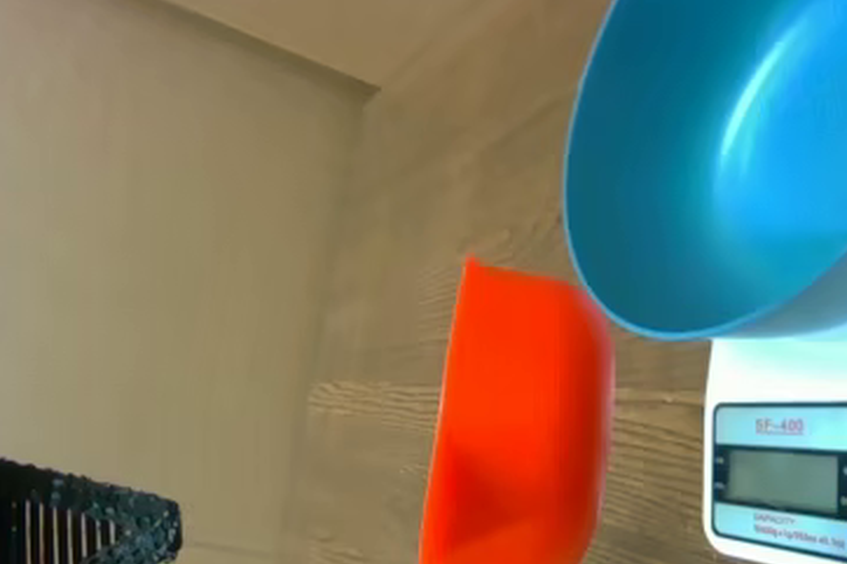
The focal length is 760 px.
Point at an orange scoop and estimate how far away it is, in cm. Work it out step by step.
Pixel: (527, 391)
Opposite edges: (437, 436), (604, 460)
Span in the image = √((604 − 437)² + (460 − 436)²) = 169 px
Physical span ≈ 2.7 cm
Depth = focal length × physical span / span in the image = 760 × 2.7 / 169 = 12.1 cm
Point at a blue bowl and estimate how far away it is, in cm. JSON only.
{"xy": [775, 85], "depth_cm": 29.6}
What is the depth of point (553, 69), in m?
0.556
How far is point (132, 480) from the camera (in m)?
0.913
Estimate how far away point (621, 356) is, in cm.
42.2
